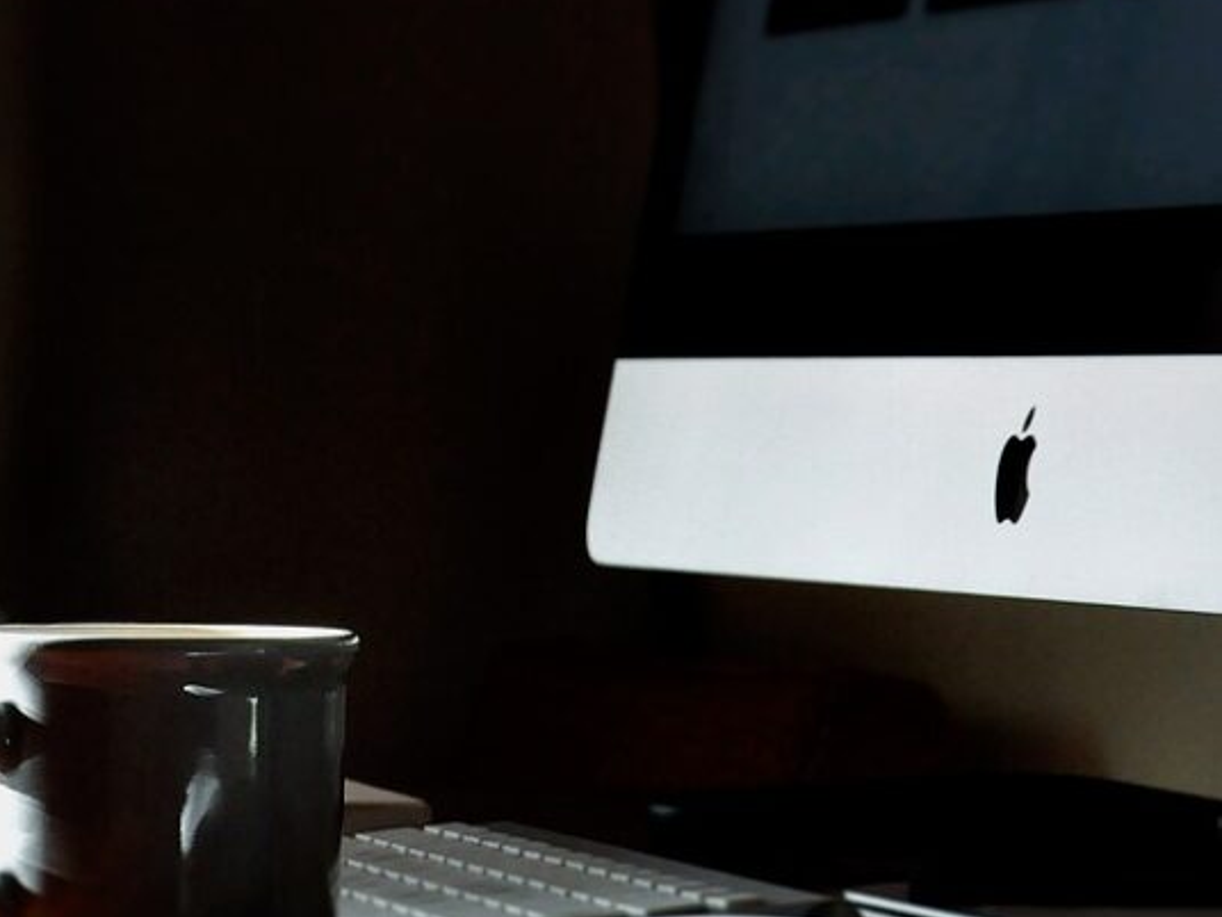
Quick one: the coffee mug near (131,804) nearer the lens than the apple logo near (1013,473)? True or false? True
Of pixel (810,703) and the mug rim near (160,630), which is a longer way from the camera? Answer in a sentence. Of the two, pixel (810,703) and the mug rim near (160,630), the farther is pixel (810,703).
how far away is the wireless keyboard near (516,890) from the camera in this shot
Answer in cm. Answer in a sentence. The distance between the lens and the wireless keyboard near (516,890) is 94.2 cm.
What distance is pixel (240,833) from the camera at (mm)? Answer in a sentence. Pixel (240,833) sits 853 mm from the camera.
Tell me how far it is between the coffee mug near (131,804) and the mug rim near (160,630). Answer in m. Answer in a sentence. The actual distance between the coffee mug near (131,804) and the mug rim near (160,630) is close to 0.092 m.
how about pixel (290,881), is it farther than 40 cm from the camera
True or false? True
